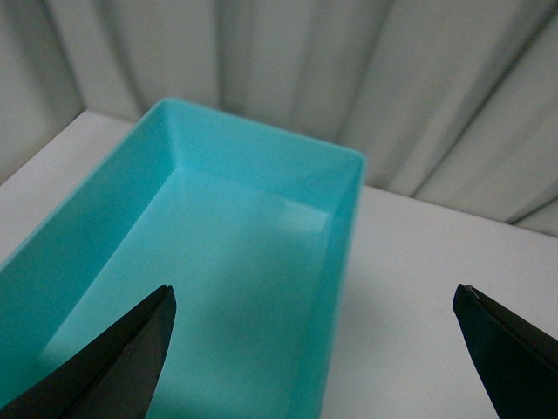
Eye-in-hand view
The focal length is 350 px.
- Are the gripper fingertips closer than 200 millimetres to the turquoise bin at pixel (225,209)? (Y/N)
- N.
